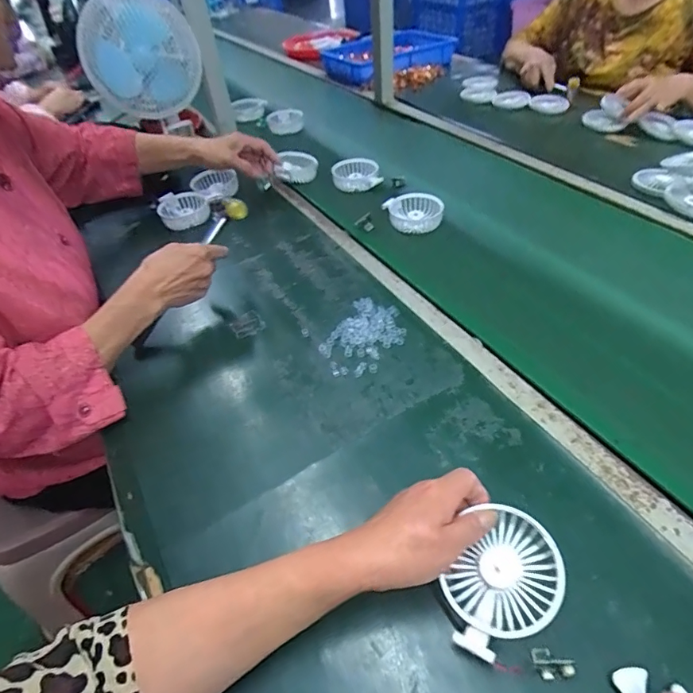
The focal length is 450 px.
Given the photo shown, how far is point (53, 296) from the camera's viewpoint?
0.514 m

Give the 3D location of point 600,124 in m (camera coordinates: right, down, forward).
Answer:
(0.526, -0.460, 0.932)

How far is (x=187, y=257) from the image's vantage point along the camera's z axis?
56.4 cm

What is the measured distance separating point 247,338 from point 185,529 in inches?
10.36

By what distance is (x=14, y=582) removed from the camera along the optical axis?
68.2 cm

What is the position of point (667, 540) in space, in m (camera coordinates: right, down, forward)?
(0.279, 0.168, 0.392)

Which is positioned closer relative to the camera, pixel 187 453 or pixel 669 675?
pixel 669 675

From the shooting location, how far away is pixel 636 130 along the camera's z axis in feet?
3.005

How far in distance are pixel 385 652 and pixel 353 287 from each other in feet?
1.466

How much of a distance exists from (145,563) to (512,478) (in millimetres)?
359

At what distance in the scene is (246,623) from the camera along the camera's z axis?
0.325m

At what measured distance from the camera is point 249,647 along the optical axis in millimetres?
327

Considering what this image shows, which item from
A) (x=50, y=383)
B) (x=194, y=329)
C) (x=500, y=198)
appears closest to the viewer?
(x=50, y=383)

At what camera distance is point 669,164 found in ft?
2.573

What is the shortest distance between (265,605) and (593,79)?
4.394 ft

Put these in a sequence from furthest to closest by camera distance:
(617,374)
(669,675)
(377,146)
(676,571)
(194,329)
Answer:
(377,146) → (194,329) → (617,374) → (676,571) → (669,675)

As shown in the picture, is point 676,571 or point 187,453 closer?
point 676,571

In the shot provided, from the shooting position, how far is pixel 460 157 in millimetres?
910

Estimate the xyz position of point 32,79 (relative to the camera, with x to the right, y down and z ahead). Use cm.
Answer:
(-104.6, -89.0, 150.2)

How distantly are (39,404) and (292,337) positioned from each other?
0.946ft

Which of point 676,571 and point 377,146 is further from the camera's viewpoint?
point 377,146

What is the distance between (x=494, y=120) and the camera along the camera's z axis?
108.1 centimetres

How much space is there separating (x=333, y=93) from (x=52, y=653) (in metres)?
1.231
